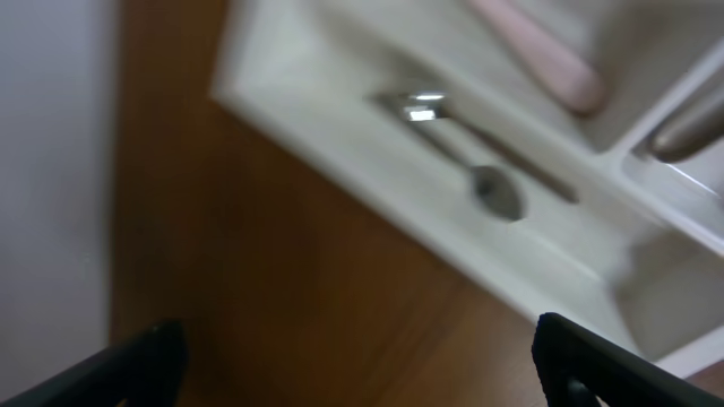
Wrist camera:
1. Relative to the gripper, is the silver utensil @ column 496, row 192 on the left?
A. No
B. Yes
A. No
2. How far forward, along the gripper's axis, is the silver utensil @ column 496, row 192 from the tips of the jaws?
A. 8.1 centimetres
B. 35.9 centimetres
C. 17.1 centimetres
C. 17.1 centimetres
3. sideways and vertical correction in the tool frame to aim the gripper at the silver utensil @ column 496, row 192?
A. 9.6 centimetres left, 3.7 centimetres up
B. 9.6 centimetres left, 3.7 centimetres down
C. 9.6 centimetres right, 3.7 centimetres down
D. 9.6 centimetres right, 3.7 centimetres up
C. 9.6 centimetres right, 3.7 centimetres down
